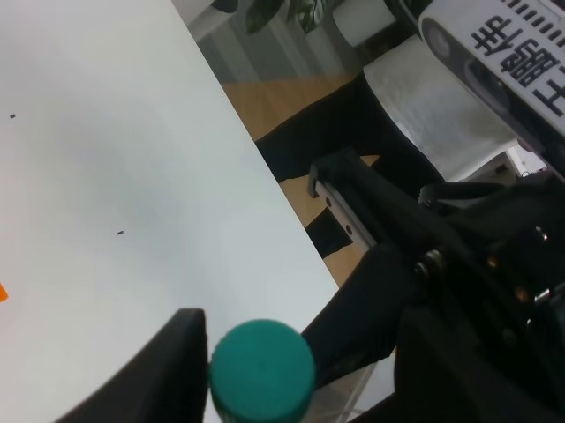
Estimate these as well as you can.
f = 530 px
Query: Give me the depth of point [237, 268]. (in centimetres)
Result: Point [237, 268] sits about 54.5 centimetres away.
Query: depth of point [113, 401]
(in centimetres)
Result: Around 8.3 centimetres.
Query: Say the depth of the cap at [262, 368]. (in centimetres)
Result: Maybe 10.1 centimetres.
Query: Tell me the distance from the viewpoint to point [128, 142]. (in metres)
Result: 0.491 metres from the camera.
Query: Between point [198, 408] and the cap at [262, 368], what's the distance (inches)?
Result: About 0.8 inches.
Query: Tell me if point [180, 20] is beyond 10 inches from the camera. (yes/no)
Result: Yes
